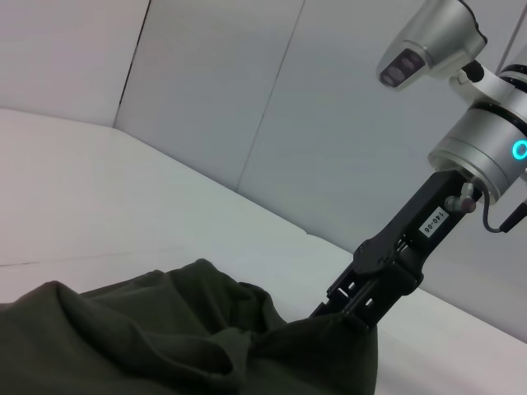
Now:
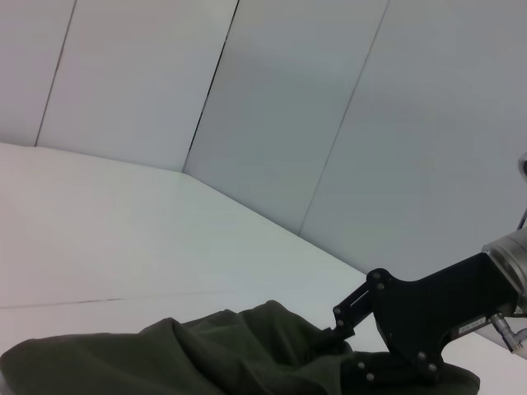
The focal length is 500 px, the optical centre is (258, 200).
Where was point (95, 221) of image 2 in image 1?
[10, 179]
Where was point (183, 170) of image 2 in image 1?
[114, 125]
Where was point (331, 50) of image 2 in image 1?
out of view
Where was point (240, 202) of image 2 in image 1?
[175, 157]
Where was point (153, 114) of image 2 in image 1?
[78, 62]
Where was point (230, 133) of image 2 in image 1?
[163, 84]
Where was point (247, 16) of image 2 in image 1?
out of view
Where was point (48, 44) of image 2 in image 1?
out of view
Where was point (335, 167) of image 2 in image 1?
[273, 121]
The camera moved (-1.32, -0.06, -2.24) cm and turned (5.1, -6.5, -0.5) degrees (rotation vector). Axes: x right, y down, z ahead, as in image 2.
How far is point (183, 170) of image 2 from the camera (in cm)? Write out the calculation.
In image 1: (114, 125)
Lens distortion: small
Corrected for the turn = (114, 125) rotated by (-5.1, 6.5, 0.5) degrees = (175, 170)
Shift in x = 175 − 183 = -8 px, too small to triangulate
Depth by eye ≈ 125.2 cm
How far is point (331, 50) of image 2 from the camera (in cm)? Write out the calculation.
In image 1: out of view, so can't triangulate
Depth by eye ≈ 102.7 cm
